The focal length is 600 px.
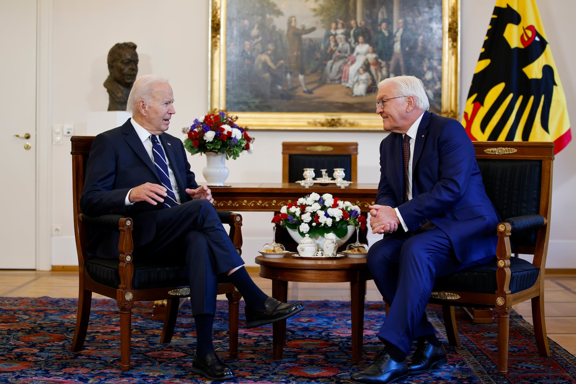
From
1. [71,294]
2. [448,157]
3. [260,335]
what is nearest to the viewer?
[448,157]

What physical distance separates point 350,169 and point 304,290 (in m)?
1.06

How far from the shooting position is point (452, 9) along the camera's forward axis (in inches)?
219

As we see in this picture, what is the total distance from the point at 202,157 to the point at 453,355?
11.4 ft

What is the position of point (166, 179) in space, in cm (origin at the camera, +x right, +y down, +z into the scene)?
(-61, -6, 300)

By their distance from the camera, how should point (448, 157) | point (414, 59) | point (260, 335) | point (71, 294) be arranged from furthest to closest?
point (414, 59) > point (71, 294) > point (260, 335) > point (448, 157)

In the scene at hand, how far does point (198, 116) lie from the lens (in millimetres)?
5723

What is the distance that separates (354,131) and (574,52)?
2.13 m

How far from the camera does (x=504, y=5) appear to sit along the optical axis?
16.6 ft

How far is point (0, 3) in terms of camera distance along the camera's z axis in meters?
5.63

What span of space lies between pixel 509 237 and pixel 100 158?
2066mm

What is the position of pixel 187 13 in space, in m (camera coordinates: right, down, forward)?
(-0.95, -1.70, 5.69)

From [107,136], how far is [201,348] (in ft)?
3.62

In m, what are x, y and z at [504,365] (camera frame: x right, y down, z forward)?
(0.92, 0.74, 2.55)

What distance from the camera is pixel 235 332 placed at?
112 inches

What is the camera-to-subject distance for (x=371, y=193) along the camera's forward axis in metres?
3.70

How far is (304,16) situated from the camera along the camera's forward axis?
562cm

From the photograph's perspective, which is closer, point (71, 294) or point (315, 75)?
point (71, 294)

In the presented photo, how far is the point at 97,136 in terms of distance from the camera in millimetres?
2920

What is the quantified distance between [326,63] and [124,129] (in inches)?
120

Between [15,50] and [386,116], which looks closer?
[386,116]

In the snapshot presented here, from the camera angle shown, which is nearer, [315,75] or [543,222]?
[543,222]

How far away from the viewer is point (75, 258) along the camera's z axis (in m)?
5.75
